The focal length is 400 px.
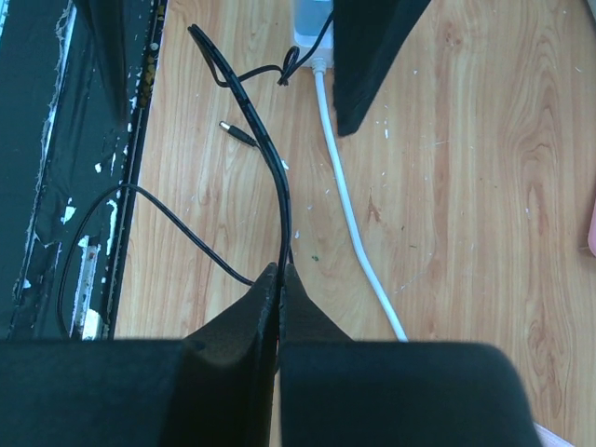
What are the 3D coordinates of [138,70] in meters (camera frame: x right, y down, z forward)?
(-0.140, -0.134, 0.348)

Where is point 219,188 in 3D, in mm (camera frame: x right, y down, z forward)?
(-67, -30, 340)

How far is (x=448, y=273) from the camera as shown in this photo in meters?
0.354

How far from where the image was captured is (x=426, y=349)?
0.034 meters

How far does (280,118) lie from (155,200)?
0.425 ft

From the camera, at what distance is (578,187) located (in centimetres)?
38.2

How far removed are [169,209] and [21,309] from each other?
5.29 inches

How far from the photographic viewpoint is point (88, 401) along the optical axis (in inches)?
1.24

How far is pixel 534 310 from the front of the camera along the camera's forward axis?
0.358 meters

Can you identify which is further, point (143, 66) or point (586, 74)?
point (586, 74)

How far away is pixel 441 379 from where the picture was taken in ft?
0.107

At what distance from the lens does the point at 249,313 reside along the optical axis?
0.096m

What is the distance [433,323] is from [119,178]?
0.293 meters

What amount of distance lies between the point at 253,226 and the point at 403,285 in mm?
139

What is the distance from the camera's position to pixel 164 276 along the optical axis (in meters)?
0.324

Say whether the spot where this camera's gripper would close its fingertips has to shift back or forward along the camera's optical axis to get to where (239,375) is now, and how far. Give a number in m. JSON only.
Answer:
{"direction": "back", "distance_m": 0.098}

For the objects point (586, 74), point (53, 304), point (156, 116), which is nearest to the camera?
point (53, 304)

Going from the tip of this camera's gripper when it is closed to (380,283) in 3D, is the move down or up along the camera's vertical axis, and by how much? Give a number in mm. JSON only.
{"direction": "down", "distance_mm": 32}

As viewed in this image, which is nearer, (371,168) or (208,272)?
(208,272)

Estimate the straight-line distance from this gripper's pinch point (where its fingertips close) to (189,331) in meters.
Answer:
0.201

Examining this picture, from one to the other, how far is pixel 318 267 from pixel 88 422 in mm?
312

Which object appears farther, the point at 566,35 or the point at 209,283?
the point at 566,35

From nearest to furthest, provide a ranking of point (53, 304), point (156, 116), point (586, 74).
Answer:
1. point (53, 304)
2. point (156, 116)
3. point (586, 74)

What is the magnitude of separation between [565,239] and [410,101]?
19.5 centimetres

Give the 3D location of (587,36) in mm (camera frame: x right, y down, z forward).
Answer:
(298, -193, 409)

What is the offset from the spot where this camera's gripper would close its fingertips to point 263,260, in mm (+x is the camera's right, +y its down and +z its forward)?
(-23, 12, 187)

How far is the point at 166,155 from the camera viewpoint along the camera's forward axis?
0.339 meters
